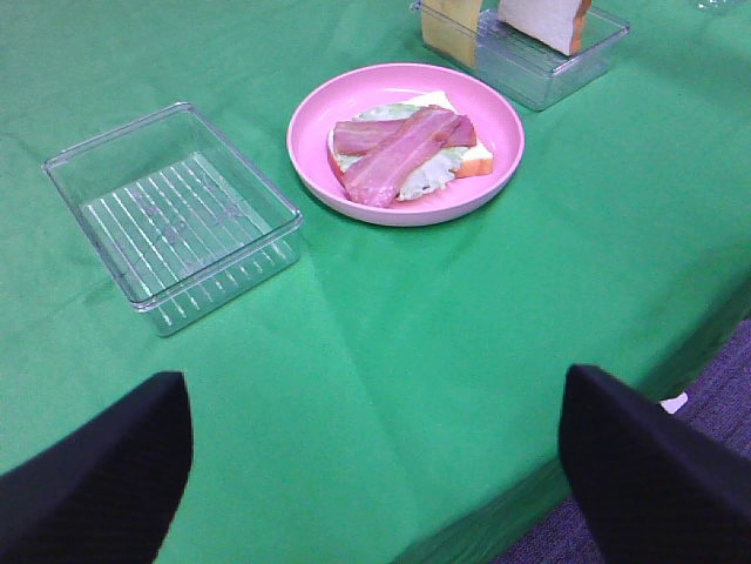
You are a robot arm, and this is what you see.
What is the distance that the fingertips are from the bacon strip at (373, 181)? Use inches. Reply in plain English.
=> Measured from the fingertips, the bacon strip at (373, 181) is 14.8in away.
